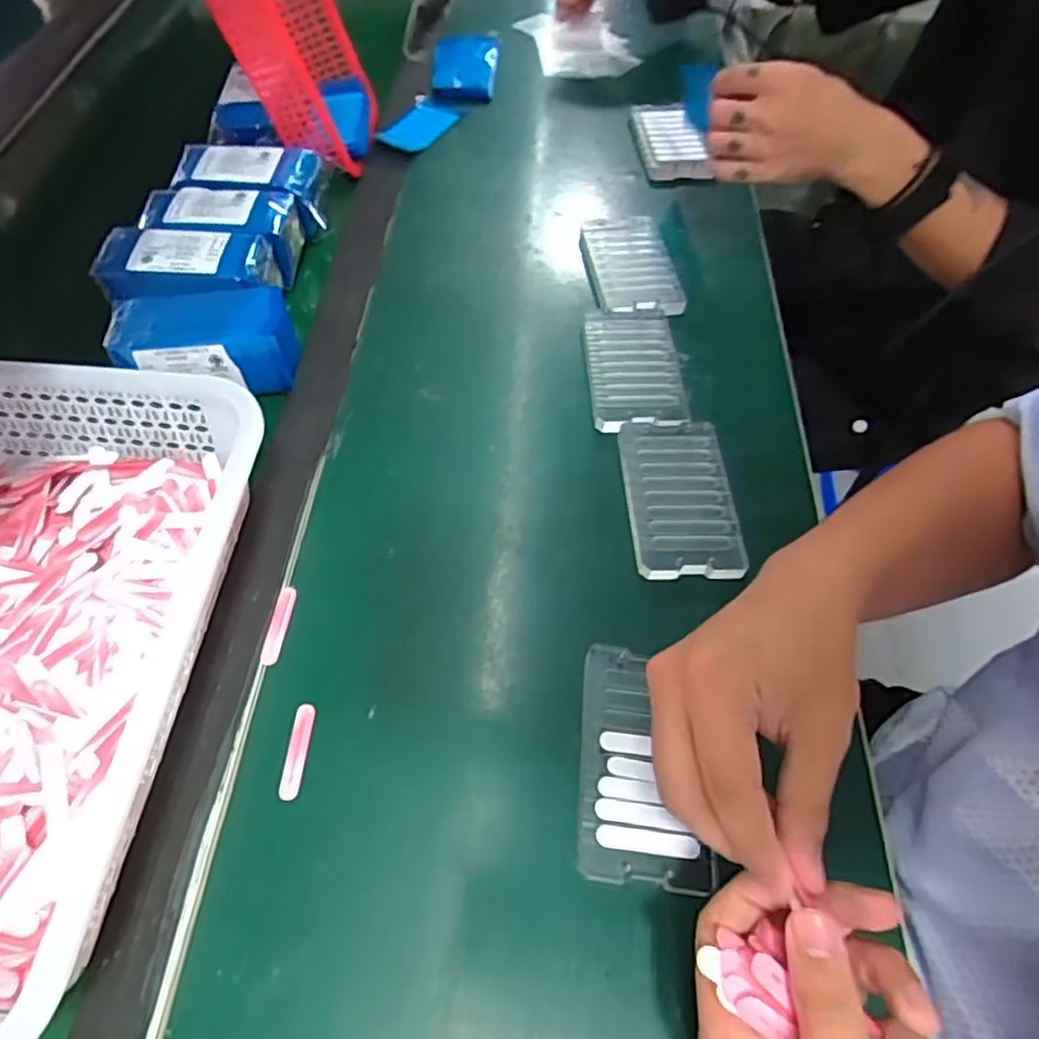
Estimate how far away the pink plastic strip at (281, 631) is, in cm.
41.5
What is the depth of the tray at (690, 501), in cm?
45.8
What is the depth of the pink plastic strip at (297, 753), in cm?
37.4
